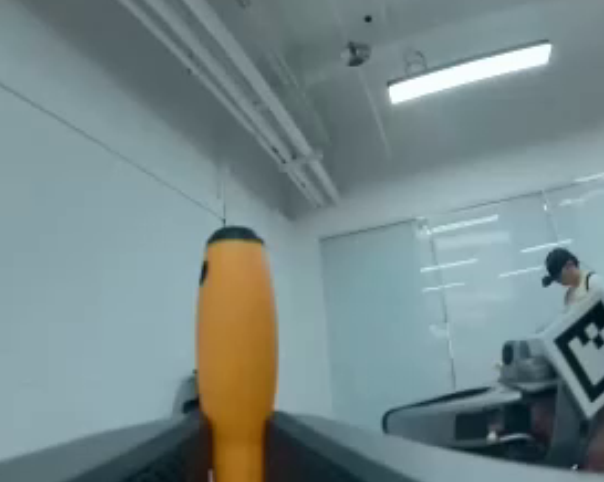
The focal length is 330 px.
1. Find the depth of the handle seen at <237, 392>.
approximately 10 cm
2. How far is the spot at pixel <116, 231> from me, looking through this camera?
approximately 136 cm
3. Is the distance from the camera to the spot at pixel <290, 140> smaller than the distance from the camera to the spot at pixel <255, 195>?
yes
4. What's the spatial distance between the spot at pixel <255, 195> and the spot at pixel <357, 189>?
approximately 119 cm
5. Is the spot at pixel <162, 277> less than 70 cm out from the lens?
no
